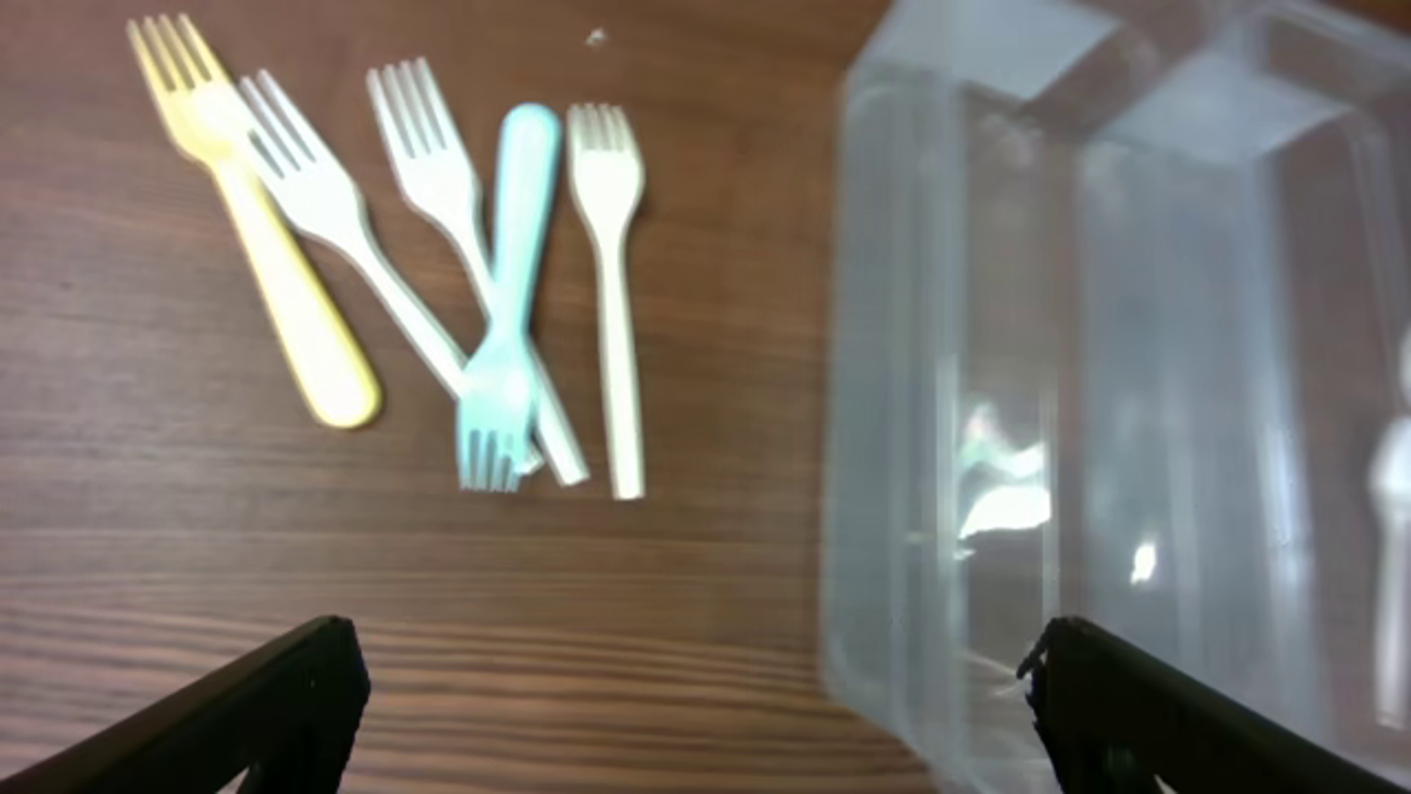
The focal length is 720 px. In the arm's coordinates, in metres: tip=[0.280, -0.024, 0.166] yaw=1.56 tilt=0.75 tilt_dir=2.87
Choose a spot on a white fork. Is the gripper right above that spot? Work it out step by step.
White fork: at (433, 168)
Where the gripper would land: (588, 611)
Gap right in the image ≈ -0.070 m
Gap up in the image ≈ 0.166 m
Image right, in the arm's axes = (cos(yaw), sin(yaw)) = (cos(1.56), sin(1.56)) = (0.011, 1.000)
Image up, in the arm's axes = (-sin(yaw), cos(yaw)) = (-1.000, 0.011)
Move = gap right × image right + gap up × image up = -0.070 × (0.011, 1.000) + 0.166 × (-1.000, 0.011) = (-0.167, -0.068) m
New position = tip + move = (0.280, -0.024) + (-0.167, -0.068) = (0.113, -0.092) m
Length of the move = √((-0.167)² + (-0.068)²) = 0.180 m
Lined up (within 0.02 m)? 0.180 ≥ 0.02, so no
